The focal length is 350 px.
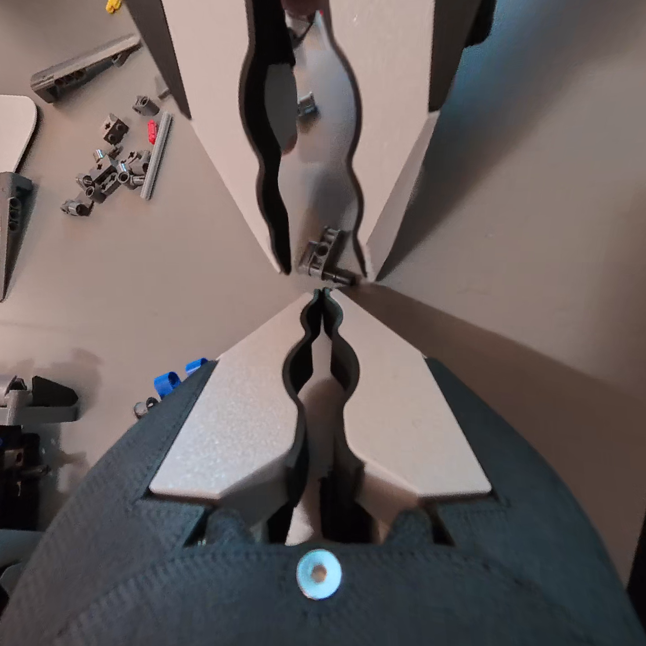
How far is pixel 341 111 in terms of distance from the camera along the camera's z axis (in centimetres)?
17.5

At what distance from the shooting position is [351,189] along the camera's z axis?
164 mm

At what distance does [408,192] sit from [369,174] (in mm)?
15

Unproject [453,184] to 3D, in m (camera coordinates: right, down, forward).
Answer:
(0.055, -0.058, 0.147)

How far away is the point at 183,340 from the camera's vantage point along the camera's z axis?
0.580ft

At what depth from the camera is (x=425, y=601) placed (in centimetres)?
4.6

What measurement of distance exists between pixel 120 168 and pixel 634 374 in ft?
0.859

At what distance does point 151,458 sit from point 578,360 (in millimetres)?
131

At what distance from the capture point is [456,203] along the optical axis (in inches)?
5.72

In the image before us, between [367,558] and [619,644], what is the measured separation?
1.32 inches

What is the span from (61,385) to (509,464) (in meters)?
0.206

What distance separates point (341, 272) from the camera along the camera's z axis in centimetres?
15.4

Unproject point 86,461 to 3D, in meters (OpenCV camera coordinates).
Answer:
(-0.121, 0.071, 0.180)

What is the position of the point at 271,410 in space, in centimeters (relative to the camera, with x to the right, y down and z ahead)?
(-1.1, 2.0, 7.9)

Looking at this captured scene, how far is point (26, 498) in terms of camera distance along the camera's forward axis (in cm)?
17.7

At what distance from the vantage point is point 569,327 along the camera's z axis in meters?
0.122

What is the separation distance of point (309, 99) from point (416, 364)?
0.148 m

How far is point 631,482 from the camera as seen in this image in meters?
0.108
